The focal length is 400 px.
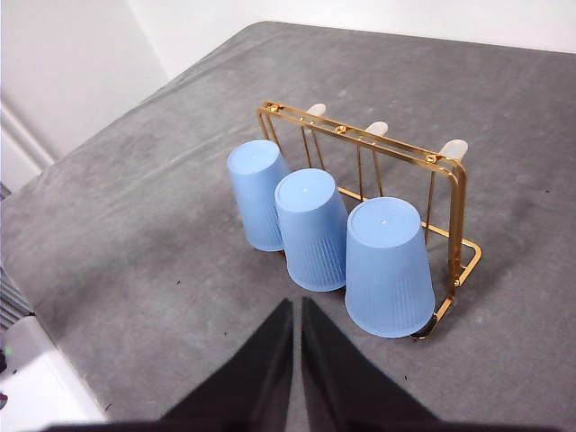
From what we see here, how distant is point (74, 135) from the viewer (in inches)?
56.65

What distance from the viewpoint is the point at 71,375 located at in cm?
47.6

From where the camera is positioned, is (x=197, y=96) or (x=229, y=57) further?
(x=229, y=57)

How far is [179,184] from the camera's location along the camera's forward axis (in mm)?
671

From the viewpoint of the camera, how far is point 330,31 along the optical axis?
0.890 m

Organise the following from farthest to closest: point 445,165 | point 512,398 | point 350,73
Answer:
point 350,73
point 512,398
point 445,165

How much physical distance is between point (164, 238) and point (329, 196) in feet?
1.082

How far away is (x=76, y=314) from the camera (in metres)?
0.539

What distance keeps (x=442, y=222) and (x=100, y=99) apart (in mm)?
1358

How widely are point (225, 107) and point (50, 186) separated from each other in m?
0.361

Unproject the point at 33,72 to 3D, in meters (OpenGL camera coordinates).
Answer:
(-0.825, 0.449, -1.283)

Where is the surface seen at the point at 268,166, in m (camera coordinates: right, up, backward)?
(-0.026, 0.047, -0.403)

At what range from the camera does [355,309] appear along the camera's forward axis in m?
0.364

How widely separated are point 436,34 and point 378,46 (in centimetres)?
10.7

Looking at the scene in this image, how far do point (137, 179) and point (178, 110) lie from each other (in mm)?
203

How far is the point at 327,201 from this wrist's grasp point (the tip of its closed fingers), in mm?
232

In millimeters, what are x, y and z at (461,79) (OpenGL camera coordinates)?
(265, 215, -650)

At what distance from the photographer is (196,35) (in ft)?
4.230

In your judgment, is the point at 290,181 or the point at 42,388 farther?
the point at 42,388

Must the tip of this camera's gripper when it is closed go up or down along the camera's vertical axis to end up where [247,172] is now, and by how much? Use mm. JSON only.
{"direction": "up", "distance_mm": 72}

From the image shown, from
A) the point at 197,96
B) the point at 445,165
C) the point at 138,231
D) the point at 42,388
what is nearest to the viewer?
the point at 445,165

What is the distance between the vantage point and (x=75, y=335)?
516 millimetres

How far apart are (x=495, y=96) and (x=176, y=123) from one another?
0.565m

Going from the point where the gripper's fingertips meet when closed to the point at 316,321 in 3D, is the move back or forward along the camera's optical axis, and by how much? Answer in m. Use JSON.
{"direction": "back", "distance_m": 0.020}

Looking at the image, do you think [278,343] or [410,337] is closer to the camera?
[278,343]

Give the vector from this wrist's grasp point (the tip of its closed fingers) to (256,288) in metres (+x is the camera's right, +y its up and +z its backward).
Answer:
(-0.047, -0.060, -0.366)

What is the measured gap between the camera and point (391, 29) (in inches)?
31.84
